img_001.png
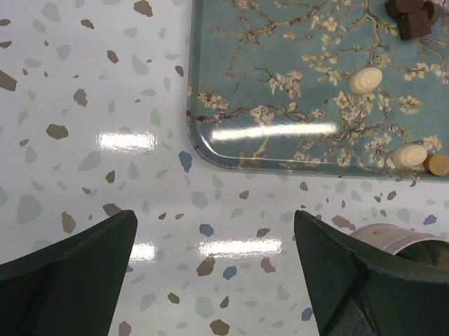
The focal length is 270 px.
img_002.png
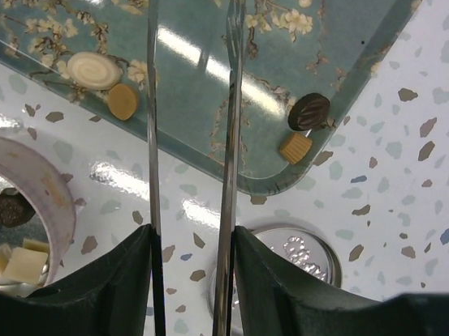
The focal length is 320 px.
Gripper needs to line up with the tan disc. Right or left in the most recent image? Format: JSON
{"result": "left"}
